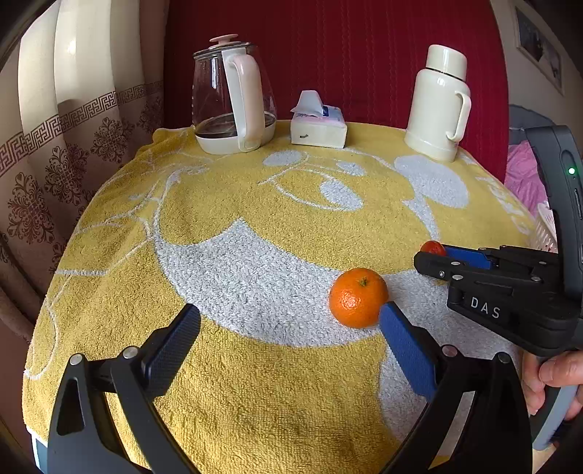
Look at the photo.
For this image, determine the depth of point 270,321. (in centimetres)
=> roughly 14.4 centimetres
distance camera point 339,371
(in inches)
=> roughly 4.7 inches
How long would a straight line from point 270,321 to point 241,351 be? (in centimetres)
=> roughly 2.9 centimetres
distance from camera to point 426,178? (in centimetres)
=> roughly 28.1 centimetres
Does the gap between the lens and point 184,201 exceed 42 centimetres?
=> no
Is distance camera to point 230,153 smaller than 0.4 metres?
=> yes
